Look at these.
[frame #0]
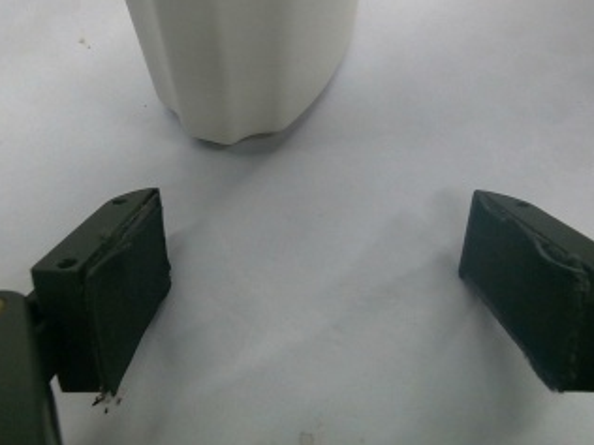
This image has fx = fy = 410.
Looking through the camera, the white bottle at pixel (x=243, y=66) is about 9.5 centimeters away.
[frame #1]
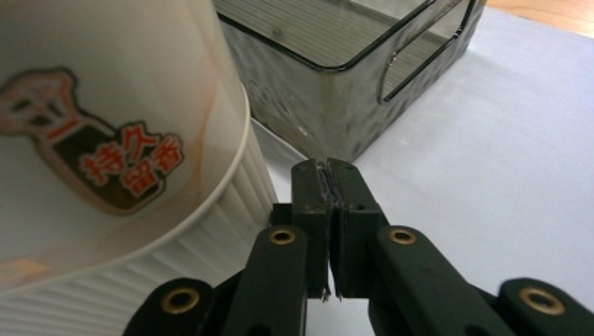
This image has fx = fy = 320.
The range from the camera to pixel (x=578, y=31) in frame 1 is 25.5 centimeters.
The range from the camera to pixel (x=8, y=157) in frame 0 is 11.7 centimeters.
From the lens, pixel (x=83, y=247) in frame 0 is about 6.7 centimeters away.
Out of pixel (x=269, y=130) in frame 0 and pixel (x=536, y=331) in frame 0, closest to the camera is pixel (x=536, y=331) in frame 0.
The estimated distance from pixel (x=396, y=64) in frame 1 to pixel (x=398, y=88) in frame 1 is 6.6 centimeters.
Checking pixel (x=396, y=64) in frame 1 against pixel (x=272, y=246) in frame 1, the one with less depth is pixel (x=272, y=246) in frame 1.
